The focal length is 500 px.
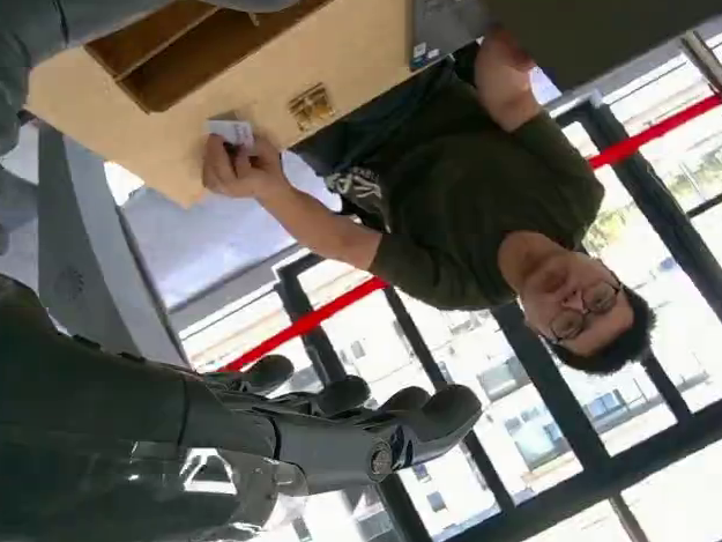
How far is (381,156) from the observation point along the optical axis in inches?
43.36

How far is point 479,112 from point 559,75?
697mm

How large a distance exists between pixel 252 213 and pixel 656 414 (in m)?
2.822

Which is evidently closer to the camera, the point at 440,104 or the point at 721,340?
the point at 440,104

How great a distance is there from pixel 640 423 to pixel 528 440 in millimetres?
693

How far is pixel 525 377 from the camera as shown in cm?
345.7

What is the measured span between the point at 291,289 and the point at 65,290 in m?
2.619

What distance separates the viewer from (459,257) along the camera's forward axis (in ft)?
3.272

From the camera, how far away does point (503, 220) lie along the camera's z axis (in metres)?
0.983

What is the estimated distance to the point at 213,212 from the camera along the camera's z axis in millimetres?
2725

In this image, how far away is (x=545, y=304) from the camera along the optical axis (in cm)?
87.4

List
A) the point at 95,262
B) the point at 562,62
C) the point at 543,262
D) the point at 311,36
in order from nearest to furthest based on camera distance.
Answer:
the point at 562,62 < the point at 311,36 < the point at 543,262 < the point at 95,262

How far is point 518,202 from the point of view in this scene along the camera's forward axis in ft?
3.233

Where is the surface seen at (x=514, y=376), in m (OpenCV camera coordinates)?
(1.059, 0.727, 3.478)

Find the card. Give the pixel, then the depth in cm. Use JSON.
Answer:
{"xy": [229, 132], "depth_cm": 64.8}

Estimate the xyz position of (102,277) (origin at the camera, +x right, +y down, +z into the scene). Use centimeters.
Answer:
(-70.7, 1.9, 133.9)

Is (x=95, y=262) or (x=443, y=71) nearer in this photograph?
(x=443, y=71)

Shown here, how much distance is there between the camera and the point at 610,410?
10.626 feet
